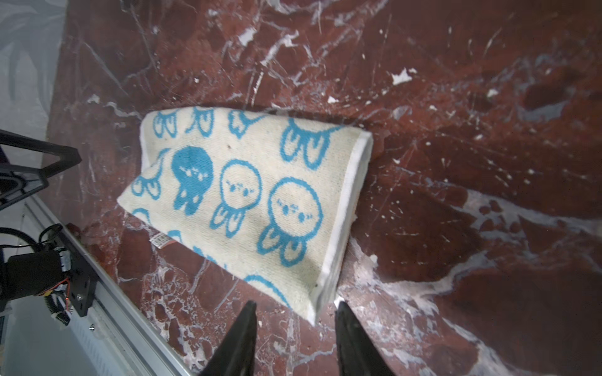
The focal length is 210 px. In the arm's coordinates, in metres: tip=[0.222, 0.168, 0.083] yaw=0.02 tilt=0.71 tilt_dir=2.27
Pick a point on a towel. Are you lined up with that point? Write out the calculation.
Towel: pixel (247, 185)
Going straight down, the gripper lands at: (333, 271)
Error right in the image ≈ -0.076 m
Error up in the image ≈ 0.060 m
Image right, in the arm's axes = (cos(yaw), sin(yaw)) = (cos(0.02), sin(0.02)) = (1.000, 0.020)
Image up, in the arm's axes = (-sin(yaw), cos(yaw)) = (-0.020, 1.000)
Move = error right · image right + error up · image up = -0.076 · (1.000, 0.020) + 0.060 · (-0.020, 1.000) = (-0.077, 0.058) m
New position = tip + move = (0.222, 0.168) + (-0.077, 0.058) = (0.145, 0.226) m
Length of the move = √((-0.077)² + 0.058²) = 0.096 m
Lined up (within 0.02 m)? 0.096 ≥ 0.02, so no
